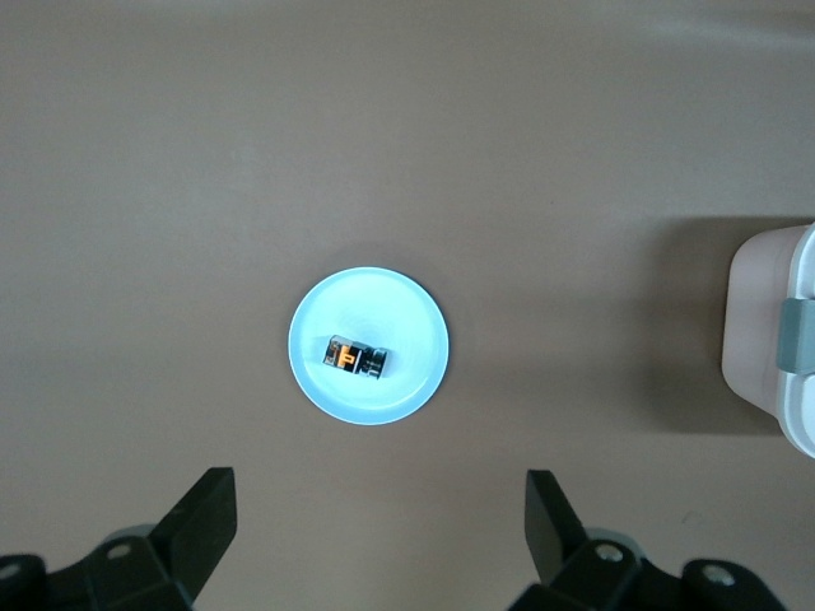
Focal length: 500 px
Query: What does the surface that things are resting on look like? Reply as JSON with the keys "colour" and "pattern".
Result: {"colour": "greyish beige", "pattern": "plain"}
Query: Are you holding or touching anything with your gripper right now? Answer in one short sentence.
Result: No, your gripper is open and isn't holding or touching anything.
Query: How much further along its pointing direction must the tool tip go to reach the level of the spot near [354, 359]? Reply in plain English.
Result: 0.386 m forward.
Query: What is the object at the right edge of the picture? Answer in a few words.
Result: A pale container with a clip-on lid
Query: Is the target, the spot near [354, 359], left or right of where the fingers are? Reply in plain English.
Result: Should be left.
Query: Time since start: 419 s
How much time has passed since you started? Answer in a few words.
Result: 419 seconds
